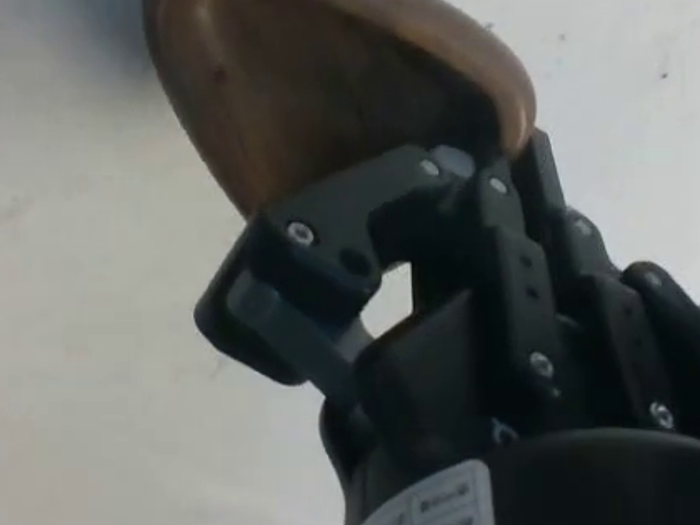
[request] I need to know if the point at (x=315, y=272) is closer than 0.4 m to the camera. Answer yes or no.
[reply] Yes.
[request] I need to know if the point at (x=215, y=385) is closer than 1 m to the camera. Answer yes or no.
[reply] Yes.
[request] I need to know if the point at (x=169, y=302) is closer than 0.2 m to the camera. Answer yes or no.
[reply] No.
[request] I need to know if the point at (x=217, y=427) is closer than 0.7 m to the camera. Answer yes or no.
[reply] Yes.
